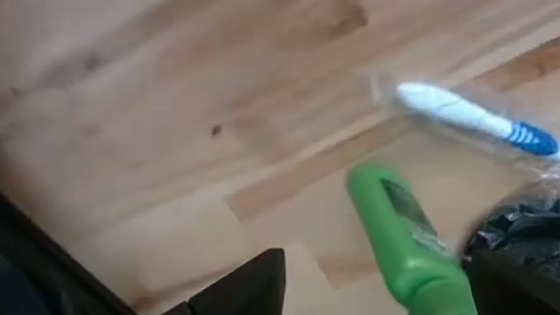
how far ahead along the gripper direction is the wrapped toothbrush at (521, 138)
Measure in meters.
0.105
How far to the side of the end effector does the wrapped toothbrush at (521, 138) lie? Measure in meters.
right by 0.080
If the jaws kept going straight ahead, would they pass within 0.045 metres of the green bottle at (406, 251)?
yes
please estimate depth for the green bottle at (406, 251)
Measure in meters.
0.149
